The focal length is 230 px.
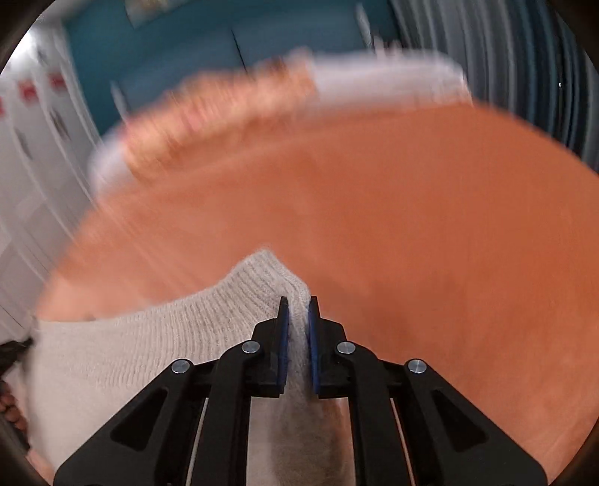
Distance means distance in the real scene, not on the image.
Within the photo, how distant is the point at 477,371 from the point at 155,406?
0.188 meters

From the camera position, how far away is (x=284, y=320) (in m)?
0.102

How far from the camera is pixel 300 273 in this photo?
0.218 metres

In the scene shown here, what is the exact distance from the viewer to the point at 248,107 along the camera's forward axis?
0.603m

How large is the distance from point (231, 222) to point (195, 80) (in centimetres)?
112.8

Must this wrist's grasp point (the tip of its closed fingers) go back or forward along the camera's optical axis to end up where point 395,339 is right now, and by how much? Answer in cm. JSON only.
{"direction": "forward", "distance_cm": 2.1}

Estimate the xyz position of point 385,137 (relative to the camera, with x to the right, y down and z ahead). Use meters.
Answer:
(0.171, -0.214, 0.407)

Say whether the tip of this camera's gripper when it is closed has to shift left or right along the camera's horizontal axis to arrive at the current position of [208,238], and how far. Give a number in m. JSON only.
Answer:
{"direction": "left", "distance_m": 0.124}

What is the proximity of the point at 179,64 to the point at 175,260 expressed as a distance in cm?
159.5

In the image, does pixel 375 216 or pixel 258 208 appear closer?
pixel 375 216

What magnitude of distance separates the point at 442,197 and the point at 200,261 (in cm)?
31.1

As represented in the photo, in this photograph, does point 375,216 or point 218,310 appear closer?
point 218,310

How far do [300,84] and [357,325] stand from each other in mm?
670

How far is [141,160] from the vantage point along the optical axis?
679mm

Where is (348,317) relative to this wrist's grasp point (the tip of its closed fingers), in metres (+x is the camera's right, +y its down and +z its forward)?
(0.037, 0.022, 0.044)

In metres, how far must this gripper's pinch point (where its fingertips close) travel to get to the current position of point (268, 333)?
0.039

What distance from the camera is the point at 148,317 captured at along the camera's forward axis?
181 mm

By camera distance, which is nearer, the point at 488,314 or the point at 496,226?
the point at 488,314

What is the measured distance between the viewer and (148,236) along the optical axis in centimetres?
35.6

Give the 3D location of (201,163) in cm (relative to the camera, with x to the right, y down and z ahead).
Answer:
(-26.0, -21.3, 55.1)

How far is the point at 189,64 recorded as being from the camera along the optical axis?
1070mm

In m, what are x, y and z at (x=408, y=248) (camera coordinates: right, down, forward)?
(0.105, 0.005, 0.206)

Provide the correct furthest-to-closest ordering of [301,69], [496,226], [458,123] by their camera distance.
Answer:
[301,69], [458,123], [496,226]

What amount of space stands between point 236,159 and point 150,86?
140.7cm

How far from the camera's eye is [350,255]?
21.8cm

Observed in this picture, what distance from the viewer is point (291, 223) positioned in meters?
0.275

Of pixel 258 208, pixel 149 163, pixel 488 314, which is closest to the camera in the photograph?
pixel 488 314
